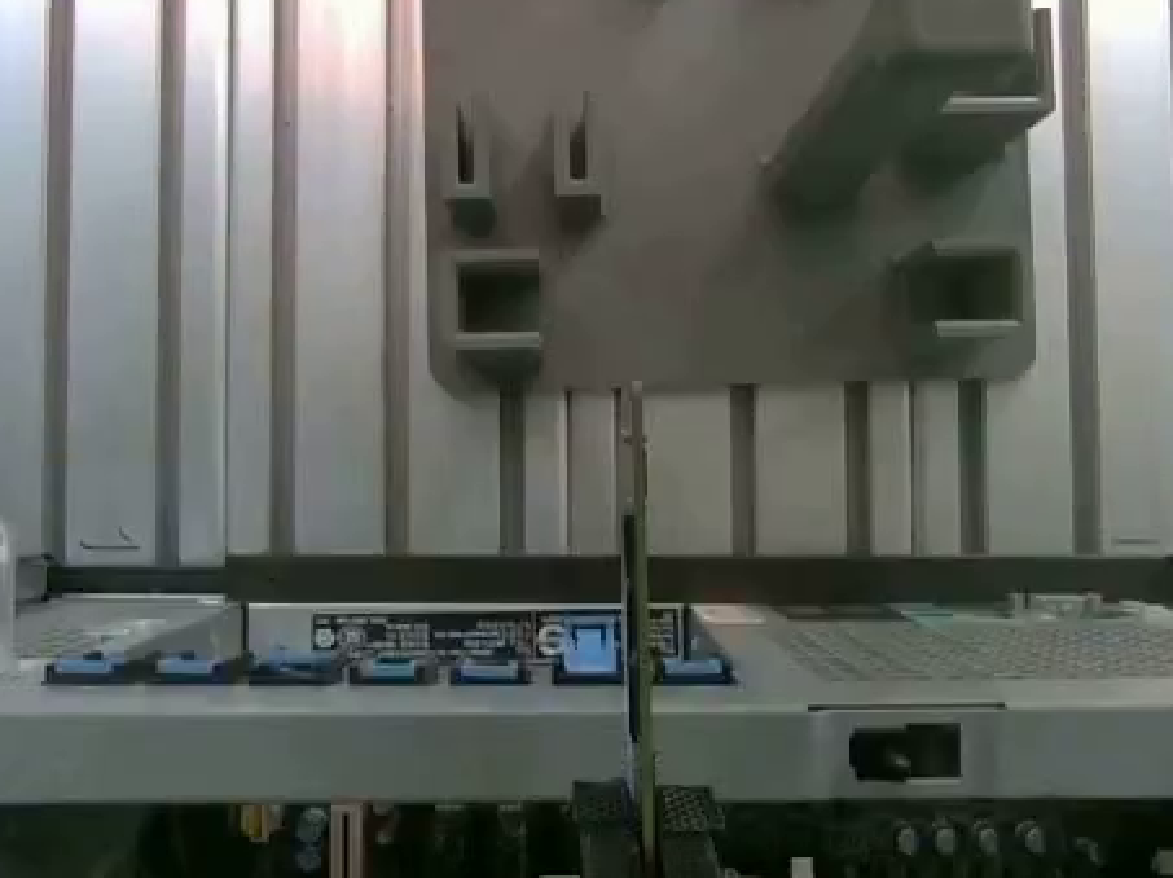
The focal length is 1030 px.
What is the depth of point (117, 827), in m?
0.257
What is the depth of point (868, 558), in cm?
33.9
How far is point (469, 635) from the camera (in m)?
0.330
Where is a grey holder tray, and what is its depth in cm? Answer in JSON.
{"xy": [739, 47], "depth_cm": 34.9}
